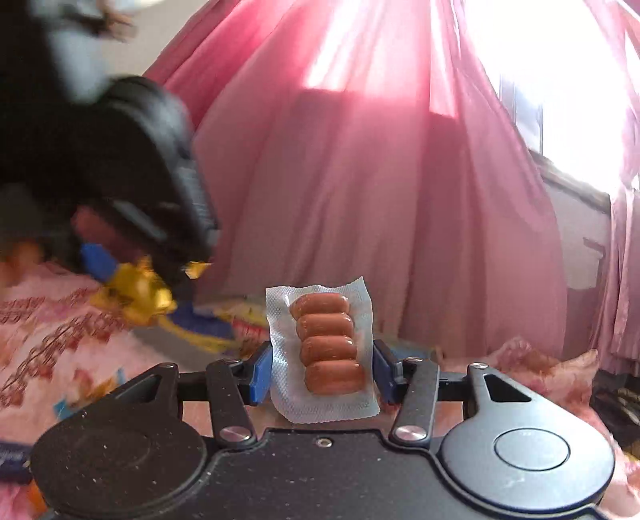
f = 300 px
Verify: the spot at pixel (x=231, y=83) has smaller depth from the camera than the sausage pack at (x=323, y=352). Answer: No
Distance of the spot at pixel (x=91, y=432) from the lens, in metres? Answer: Approx. 0.045 m
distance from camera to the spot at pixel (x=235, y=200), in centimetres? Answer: Approx. 61.2 cm
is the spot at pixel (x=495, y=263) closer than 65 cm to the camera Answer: Yes
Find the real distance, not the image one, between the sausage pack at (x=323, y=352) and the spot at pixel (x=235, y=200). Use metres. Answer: Approx. 0.551 m
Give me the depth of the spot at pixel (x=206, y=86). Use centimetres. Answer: Approx. 52.9 cm
